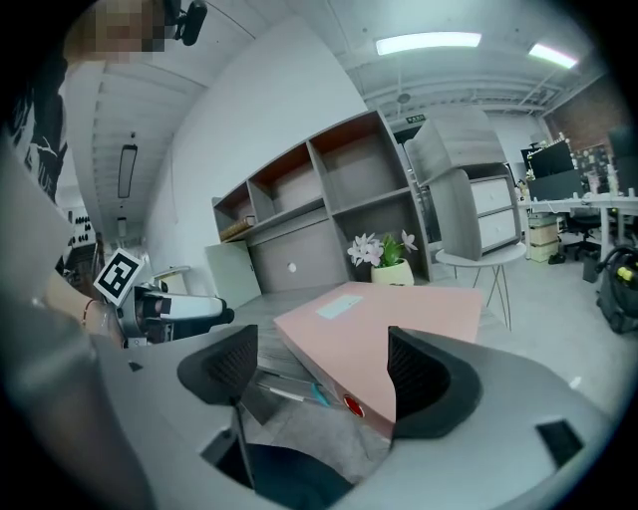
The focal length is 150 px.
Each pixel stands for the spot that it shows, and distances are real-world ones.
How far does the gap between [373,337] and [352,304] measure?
0.105 metres

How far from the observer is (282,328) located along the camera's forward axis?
0.841 ft

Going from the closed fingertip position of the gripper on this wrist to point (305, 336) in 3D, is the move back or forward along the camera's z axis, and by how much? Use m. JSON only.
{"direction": "forward", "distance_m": 0.107}

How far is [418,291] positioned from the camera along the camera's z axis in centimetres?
23.5

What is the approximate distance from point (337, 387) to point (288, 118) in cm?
95.4

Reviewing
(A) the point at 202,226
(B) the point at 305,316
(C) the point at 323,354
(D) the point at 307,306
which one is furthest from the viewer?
(A) the point at 202,226

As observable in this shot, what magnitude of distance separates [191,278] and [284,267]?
4.304 feet

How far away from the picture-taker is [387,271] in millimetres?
390

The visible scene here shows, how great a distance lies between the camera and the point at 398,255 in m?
0.431

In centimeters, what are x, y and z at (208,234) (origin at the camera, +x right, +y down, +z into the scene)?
(-84.7, -15.2, 100.5)

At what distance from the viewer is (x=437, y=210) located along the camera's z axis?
684 mm

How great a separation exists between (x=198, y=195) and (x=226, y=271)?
2.768 feet

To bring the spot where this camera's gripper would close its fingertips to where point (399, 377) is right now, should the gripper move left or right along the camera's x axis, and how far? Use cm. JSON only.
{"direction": "right", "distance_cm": 4.9}

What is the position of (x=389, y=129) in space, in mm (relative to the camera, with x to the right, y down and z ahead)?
(202, -359, 339)

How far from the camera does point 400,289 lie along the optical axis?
0.875 ft

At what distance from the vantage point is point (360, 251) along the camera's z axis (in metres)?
0.447

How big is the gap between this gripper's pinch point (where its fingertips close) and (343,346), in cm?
9.5

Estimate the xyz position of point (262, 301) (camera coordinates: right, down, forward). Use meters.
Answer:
(-0.268, 0.223, 0.673)

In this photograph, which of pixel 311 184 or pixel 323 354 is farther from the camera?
pixel 311 184

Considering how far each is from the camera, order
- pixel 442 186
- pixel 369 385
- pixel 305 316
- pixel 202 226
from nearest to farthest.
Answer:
pixel 369 385, pixel 305 316, pixel 442 186, pixel 202 226

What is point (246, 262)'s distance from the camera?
772 mm

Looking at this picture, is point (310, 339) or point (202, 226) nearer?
point (310, 339)

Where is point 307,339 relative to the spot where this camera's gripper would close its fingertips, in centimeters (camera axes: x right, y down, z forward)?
(-1.0, 7.2, 9.8)

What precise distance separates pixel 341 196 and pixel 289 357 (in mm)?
539

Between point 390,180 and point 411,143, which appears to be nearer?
point 390,180

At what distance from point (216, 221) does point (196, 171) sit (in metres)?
0.755

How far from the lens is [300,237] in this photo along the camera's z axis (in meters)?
0.671
